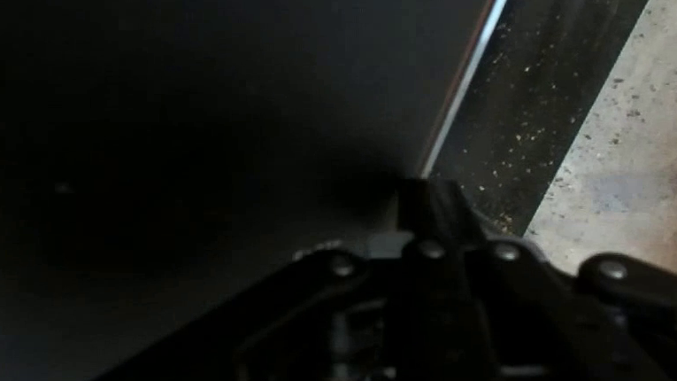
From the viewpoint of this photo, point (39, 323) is 4 inches away.
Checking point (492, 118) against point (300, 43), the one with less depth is point (300, 43).
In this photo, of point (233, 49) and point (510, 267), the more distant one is point (510, 267).
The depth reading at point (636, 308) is 5 inches.
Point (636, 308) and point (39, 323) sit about 4 inches from each other.
